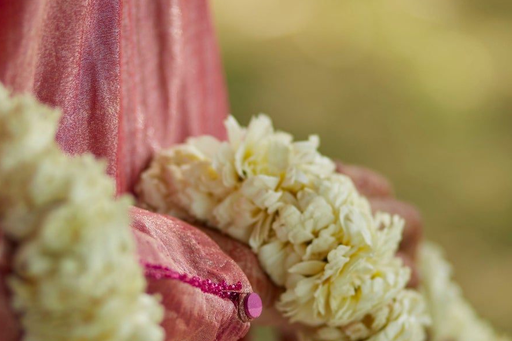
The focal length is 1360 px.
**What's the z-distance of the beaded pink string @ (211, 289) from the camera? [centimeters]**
42.3 cm

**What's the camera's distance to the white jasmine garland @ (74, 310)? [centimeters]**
35.5 cm

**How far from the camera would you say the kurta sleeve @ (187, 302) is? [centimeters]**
41.0 cm

